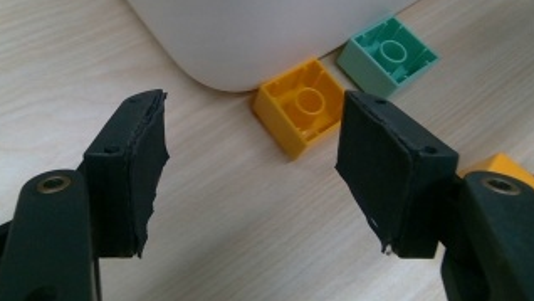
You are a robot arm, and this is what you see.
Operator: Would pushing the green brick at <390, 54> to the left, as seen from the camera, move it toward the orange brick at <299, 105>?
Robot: yes
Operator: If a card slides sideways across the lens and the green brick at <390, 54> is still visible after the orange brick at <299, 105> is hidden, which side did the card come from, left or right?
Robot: left
